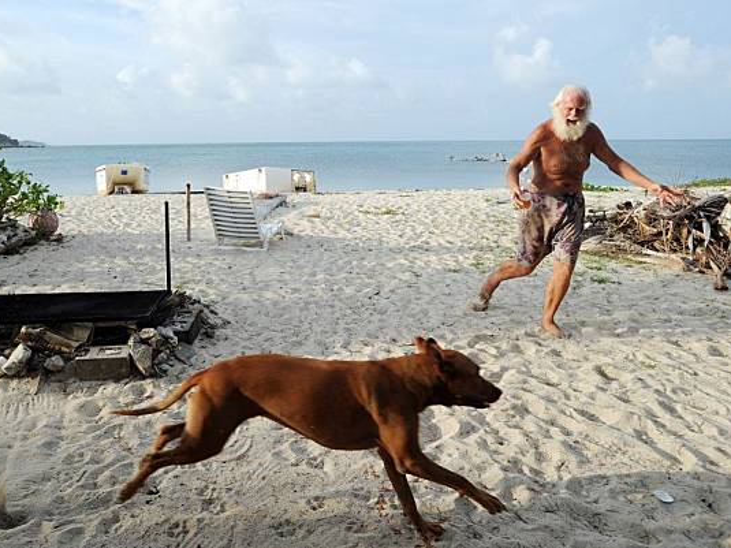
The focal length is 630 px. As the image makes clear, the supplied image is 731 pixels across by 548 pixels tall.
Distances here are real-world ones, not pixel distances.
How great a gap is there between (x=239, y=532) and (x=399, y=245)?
8.52 metres

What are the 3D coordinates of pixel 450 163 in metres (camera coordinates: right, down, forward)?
(10.60, -13.91, 79.18)

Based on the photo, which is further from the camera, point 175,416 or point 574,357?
point 574,357

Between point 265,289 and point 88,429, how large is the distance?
12.9 feet

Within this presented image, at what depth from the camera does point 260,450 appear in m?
3.86

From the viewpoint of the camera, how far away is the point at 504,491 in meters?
3.48

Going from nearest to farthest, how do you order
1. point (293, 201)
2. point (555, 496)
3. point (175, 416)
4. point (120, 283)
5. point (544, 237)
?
point (555, 496) → point (175, 416) → point (544, 237) → point (120, 283) → point (293, 201)

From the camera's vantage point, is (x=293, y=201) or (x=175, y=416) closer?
(x=175, y=416)

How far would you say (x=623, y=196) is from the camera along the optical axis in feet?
63.9

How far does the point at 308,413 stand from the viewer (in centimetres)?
268

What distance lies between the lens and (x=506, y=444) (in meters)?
4.02

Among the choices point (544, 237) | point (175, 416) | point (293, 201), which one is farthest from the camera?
point (293, 201)

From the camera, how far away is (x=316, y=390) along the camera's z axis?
268cm

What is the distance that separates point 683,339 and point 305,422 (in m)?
4.86

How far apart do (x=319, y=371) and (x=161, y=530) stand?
45.5 inches

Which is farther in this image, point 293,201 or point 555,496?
point 293,201

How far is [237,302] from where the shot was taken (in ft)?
23.5

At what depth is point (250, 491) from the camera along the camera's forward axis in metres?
3.39

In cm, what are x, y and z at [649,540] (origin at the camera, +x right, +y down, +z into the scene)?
(137, 128, 308)

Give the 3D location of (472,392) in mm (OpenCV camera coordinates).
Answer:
(462, 517, 2746)

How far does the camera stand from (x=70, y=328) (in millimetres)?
5113

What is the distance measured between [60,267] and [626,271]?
8.24 m

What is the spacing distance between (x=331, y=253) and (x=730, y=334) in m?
5.88
